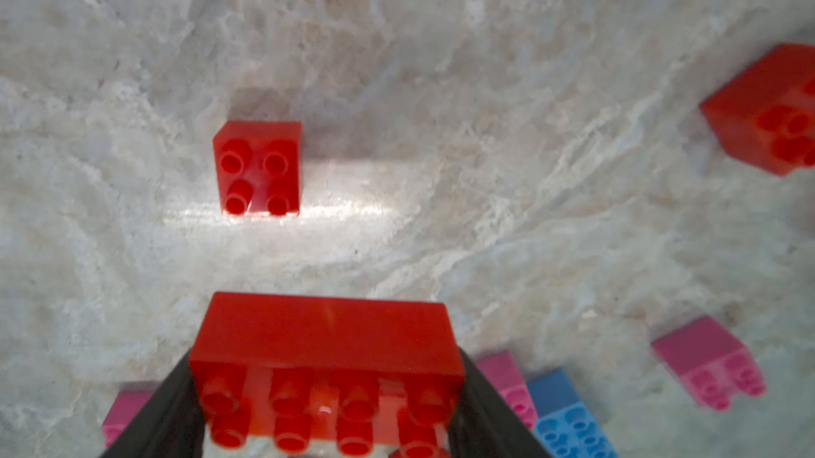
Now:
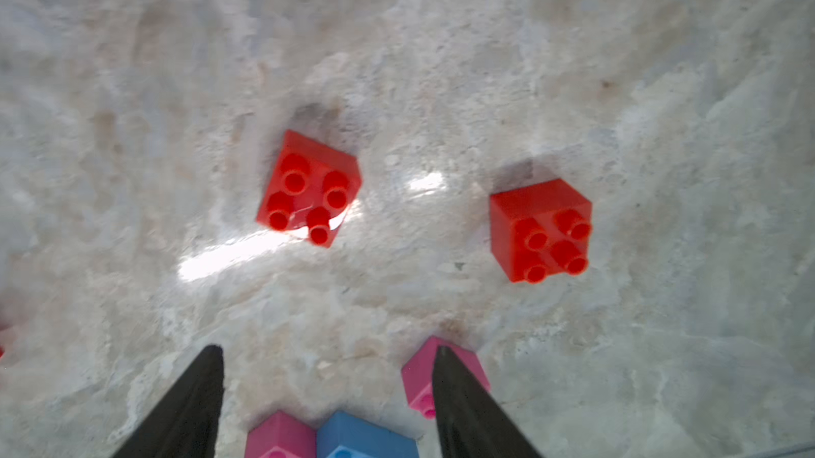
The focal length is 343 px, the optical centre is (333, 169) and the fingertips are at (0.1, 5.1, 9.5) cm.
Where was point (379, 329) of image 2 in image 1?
[669, 292]
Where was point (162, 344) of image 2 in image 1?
[464, 237]
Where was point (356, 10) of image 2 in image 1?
out of view
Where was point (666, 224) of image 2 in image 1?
out of view
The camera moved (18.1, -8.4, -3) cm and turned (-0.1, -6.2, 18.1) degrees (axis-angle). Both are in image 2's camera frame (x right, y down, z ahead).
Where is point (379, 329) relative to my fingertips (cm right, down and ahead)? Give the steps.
Match in image 1: (669, 292)
Lens distortion: small
With the camera's turn undone = (669, 292) rotated by (0.1, 6.2, -18.1) degrees = (776, 176)
Shift in x = 776 - 379 = 397 px
Pixels from centre = 776 - 333 = 443 px
Depth = (focal length × move right - pixels from centre × move ahead) / shift = (343 × 18.1 - 443 × (-3)) / 397 = (6208.3 - (-1329)) / 397 = 7537.3 / 397 = 19.0 cm
Right of the camera ≈ 2.5 cm
Down from the camera ≈ 8.3 cm
Offset = (right, down, depth) - fingertips = (2.5, 8.3, 19.0) - (0.1, 5.1, 9.5) = (2.4, 3.2, 9.5) cm
Between the fingers? no
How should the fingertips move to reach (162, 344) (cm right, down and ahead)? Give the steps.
Match in image 1: (464, 237)
Lens distortion: small
With the camera's turn undone = (464, 237) rotated by (0.1, 6.2, -18.1) degrees = (524, 188)
Shift in x = 524 - 162 = 362 px
Pixels from centre = 524 - 333 = 191 px
Depth = (focal length × move right - pixels from centre × move ahead) / shift = (343 × 18.1 - 191 × (-3)) / 362 = (6208.3 - (-573)) / 362 = 6781.3 / 362 = 18.7 cm
Right of the camera ≈ -9.3 cm
Down from the camera ≈ 8.9 cm
Offset = (right, down, depth) - fingertips = (-9.3, 8.9, 18.7) - (0.1, 5.1, 9.5) = (-9.4, 3.8, 9.2) cm
Between the fingers? no
